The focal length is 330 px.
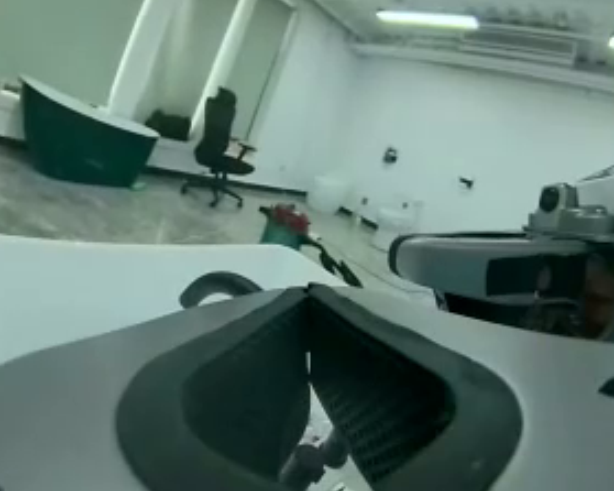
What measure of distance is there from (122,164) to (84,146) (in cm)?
39.0

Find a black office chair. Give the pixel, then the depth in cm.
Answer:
[221,142], 348.9 cm

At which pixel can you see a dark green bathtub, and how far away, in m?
(89, 142), 2.310 m

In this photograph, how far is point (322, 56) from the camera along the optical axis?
4.382m

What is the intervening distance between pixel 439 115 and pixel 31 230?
4644 millimetres

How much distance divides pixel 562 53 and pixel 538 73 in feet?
1.399

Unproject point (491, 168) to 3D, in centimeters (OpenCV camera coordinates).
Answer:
(237.6, -84.5, 393.2)

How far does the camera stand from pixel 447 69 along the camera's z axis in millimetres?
4004

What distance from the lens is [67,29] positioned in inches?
88.35

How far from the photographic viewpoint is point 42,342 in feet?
2.540

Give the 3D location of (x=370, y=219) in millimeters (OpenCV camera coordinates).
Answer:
(947, -367, 5008)

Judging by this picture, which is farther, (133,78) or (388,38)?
(388,38)

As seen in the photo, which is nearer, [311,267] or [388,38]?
[311,267]

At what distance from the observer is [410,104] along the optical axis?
4454 mm

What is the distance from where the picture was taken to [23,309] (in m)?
0.706

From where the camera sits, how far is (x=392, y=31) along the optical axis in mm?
4127

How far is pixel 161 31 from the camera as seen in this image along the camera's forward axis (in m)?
2.822

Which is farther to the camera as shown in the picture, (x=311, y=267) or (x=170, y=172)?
(x=170, y=172)

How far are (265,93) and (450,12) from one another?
2615mm
